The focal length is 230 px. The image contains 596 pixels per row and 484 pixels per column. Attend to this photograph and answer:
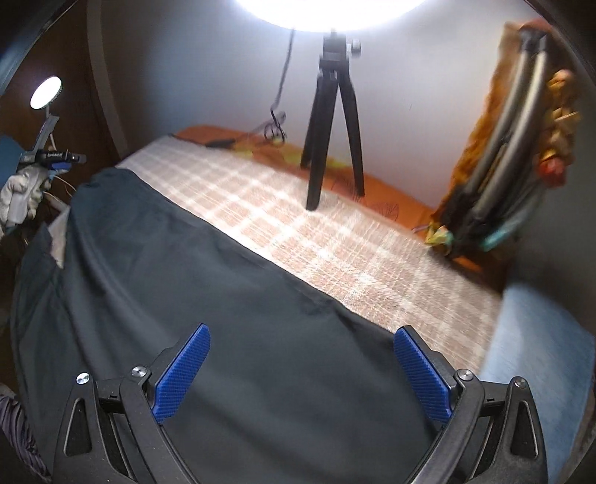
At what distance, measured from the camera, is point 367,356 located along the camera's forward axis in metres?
0.17

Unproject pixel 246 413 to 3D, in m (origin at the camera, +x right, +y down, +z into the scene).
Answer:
(-0.041, 0.110, 0.132)

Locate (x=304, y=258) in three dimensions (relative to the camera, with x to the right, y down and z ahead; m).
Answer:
(0.001, 0.001, 0.232)

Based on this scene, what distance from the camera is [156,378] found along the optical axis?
61 mm

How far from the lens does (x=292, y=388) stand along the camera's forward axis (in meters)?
0.15

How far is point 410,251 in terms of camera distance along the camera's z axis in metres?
0.24

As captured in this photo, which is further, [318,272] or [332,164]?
[332,164]

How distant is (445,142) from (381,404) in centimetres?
28.5

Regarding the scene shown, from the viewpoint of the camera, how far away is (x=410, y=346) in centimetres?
8.9

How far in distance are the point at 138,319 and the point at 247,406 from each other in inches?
4.92

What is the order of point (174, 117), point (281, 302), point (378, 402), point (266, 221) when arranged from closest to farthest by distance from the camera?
point (378, 402)
point (281, 302)
point (266, 221)
point (174, 117)

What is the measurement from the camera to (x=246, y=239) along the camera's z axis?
0.804 ft

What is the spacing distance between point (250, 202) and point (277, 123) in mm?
154

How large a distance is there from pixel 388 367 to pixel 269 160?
32.6 centimetres

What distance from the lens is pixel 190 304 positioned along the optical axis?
18.8 centimetres

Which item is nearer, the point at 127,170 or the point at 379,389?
the point at 379,389

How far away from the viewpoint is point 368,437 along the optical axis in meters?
0.13

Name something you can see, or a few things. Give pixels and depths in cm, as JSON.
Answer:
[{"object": "pants", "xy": [194, 283], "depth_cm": 20.2}, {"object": "bed", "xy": [298, 231], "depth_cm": 25.3}, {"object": "tripod", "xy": [323, 123], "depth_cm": 22.5}]
